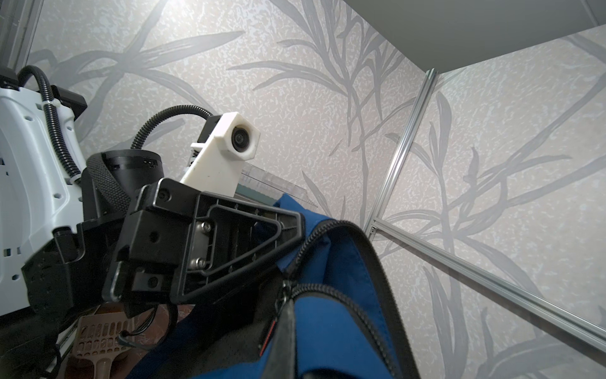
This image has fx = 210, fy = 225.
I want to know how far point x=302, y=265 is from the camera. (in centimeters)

11.0

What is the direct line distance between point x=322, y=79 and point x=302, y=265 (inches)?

26.2

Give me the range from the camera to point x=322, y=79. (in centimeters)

66.4

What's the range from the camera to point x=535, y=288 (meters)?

0.421

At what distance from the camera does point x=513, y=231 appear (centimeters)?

47.3

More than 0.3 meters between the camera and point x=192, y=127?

Yes.

